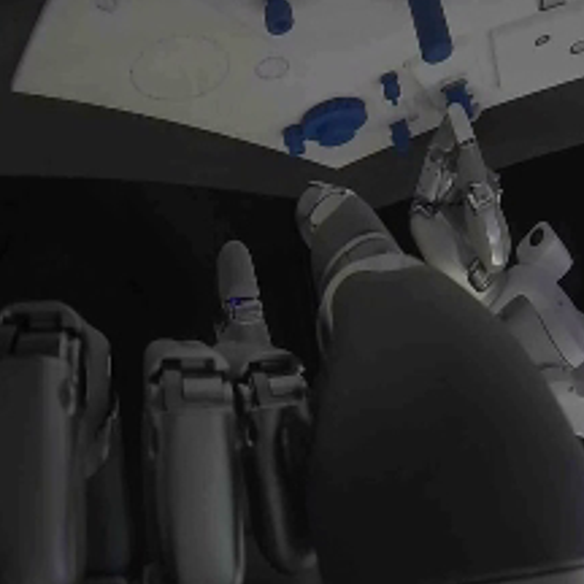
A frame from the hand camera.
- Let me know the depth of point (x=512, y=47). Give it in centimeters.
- ~22.7cm
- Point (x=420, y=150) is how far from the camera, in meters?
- ~0.476m
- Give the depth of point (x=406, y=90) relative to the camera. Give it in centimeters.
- ~30.0cm
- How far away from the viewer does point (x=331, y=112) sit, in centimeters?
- ~29.4cm
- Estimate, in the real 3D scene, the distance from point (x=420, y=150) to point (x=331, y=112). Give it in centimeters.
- ~23.7cm
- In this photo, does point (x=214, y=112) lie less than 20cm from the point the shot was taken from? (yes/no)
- No
